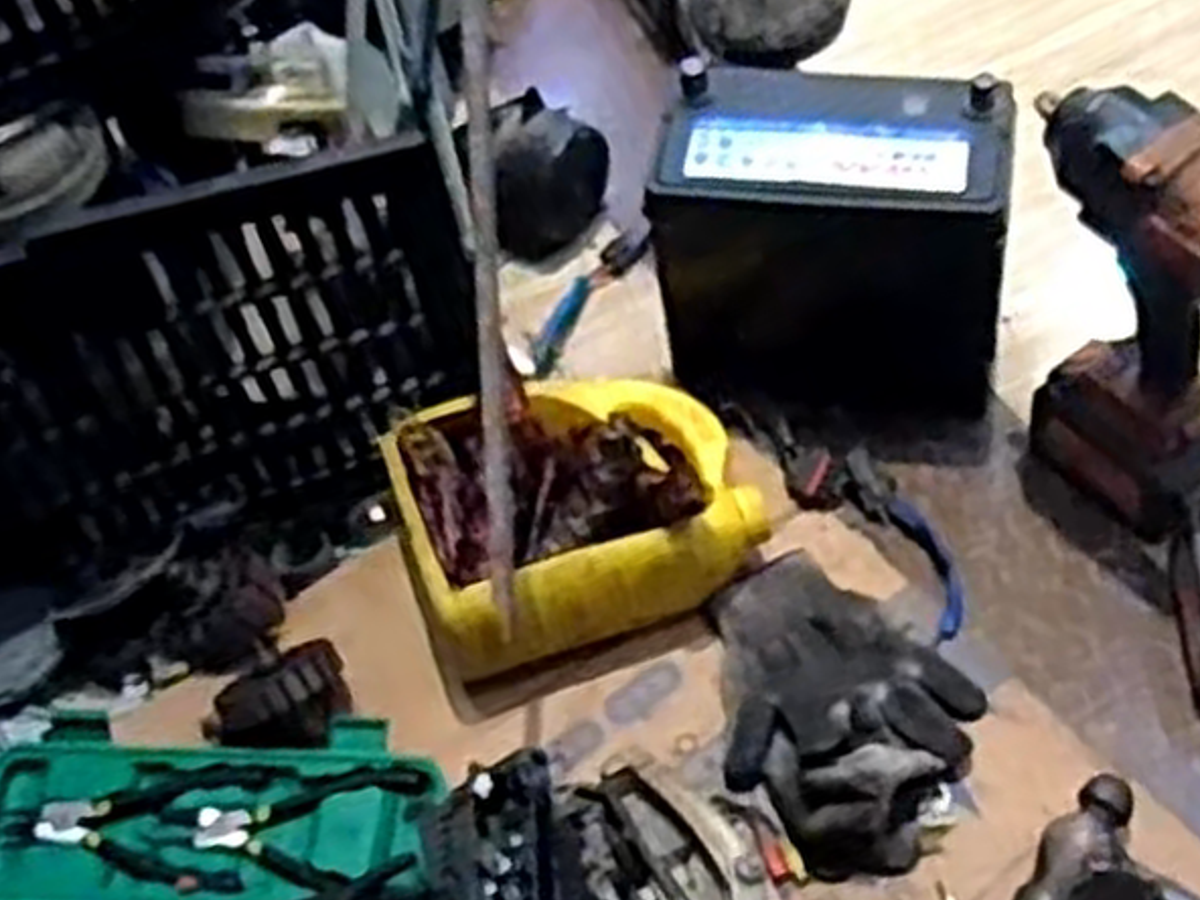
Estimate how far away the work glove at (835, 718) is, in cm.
93.0
